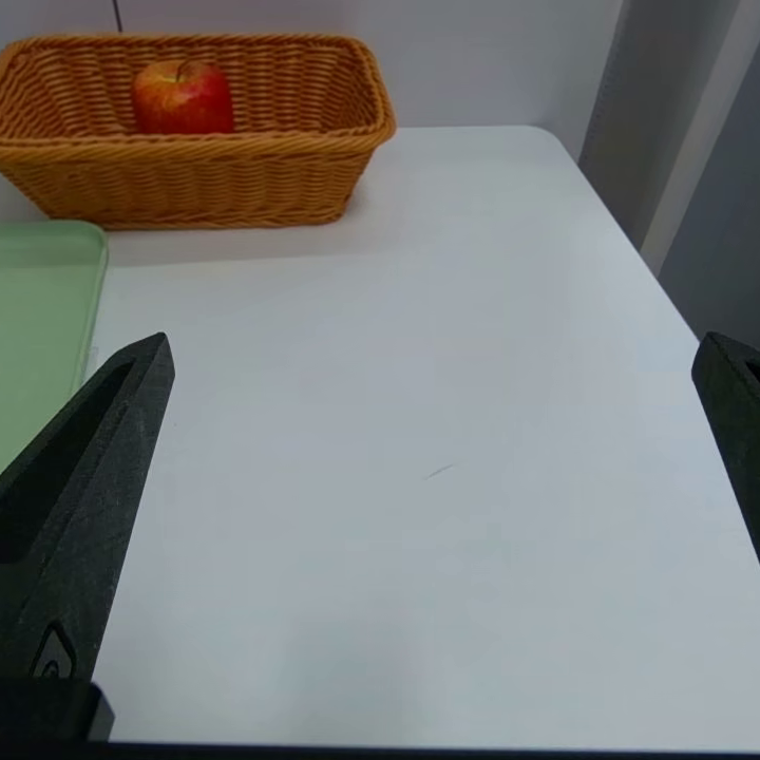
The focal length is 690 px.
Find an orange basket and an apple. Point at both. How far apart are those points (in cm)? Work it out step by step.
Orange basket: at (269, 175), depth: about 48.3 cm
Apple: at (181, 88), depth: about 51.4 cm
Gap across the image: about 10.4 cm
Depth gap = 51.4 - 48.3 = 3.1 cm
Distance = sqrt(gap across the image^2 + depth gap^2) = sqrt(10.4^2 + 3.1^2) = 10.9 cm
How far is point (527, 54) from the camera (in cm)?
63.2
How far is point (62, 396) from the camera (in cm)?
40.2
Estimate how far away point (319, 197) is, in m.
0.508
